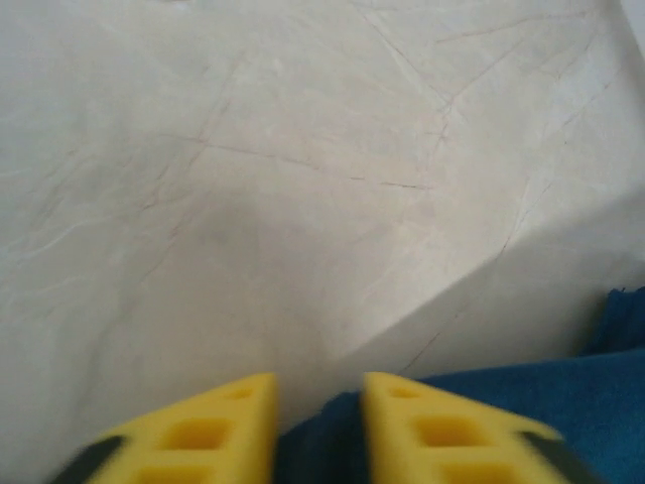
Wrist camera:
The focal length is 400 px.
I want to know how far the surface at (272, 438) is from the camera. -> 0.09 m.
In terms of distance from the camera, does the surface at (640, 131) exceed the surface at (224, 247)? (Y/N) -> Y
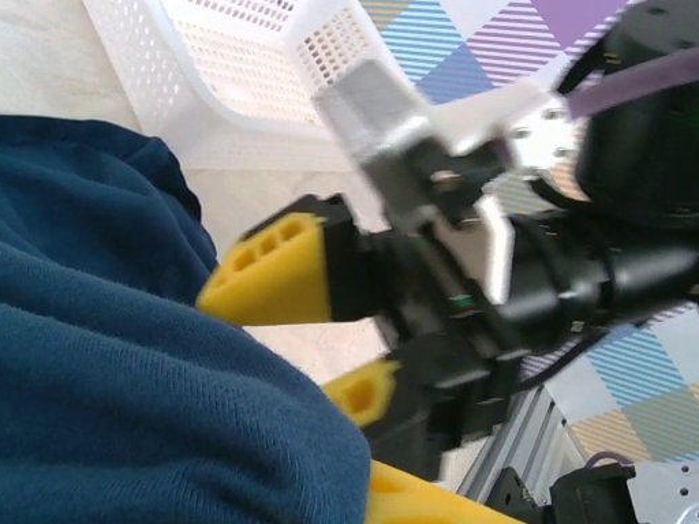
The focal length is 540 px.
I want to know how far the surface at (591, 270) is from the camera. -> 0.20 m.
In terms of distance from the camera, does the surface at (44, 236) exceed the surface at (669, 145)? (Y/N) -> Y
